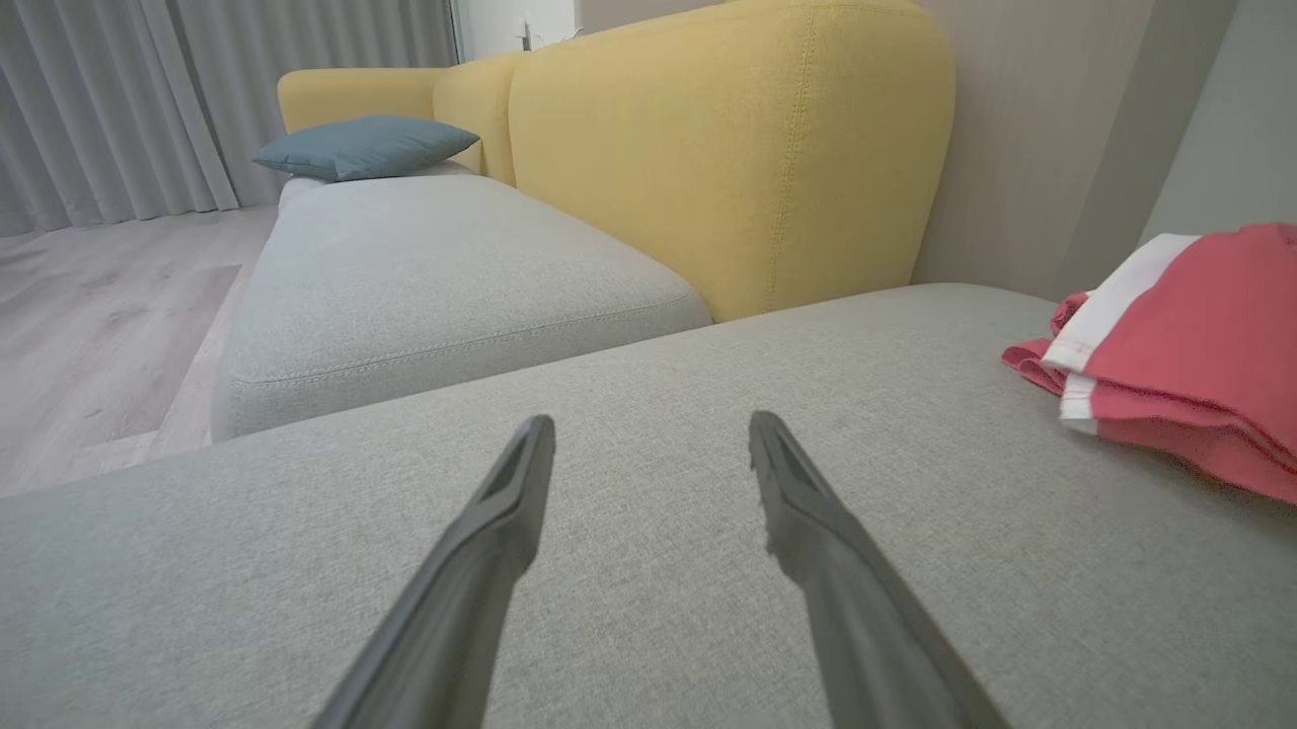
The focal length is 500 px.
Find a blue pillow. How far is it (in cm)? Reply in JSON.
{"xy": [367, 148], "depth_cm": 133.8}
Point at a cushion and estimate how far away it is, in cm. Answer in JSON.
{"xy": [209, 568], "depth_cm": 20.6}
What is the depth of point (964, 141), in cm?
65.3
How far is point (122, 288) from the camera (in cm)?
164.1
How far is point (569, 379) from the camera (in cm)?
35.6
